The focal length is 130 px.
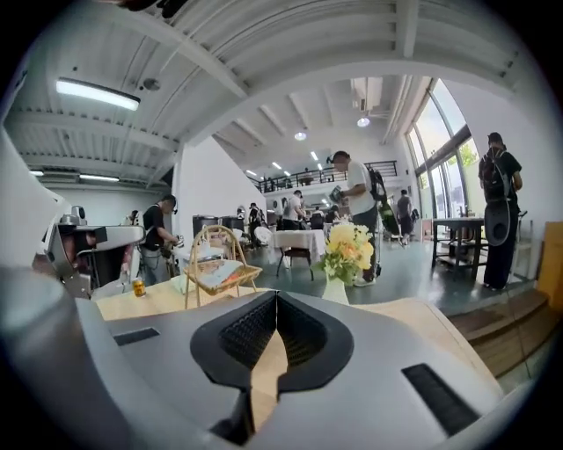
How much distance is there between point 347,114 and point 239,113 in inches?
211.60

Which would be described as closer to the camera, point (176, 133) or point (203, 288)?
point (203, 288)

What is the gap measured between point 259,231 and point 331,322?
2.166 m

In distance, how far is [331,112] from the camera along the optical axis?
4.269 metres

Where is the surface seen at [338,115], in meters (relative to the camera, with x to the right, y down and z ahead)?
(2.470, -4.653, 4.348)

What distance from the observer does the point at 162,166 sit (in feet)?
7.683

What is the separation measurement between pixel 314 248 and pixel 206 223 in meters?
2.050

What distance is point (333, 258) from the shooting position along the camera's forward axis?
29.9 centimetres

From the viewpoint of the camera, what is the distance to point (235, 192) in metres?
3.752

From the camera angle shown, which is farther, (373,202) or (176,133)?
(176,133)

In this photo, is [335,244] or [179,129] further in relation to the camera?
[179,129]

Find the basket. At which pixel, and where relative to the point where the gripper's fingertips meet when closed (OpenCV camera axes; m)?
[215,264], offset (-0.160, 0.050, 0.217)

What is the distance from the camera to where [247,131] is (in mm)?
5367

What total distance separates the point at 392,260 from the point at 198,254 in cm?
329.2

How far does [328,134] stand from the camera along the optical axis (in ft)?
17.167

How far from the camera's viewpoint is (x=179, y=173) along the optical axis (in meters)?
1.824

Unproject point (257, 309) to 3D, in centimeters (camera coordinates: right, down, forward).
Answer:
(-1.6, 5.9, 8.4)

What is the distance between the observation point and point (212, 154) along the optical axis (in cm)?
283.8
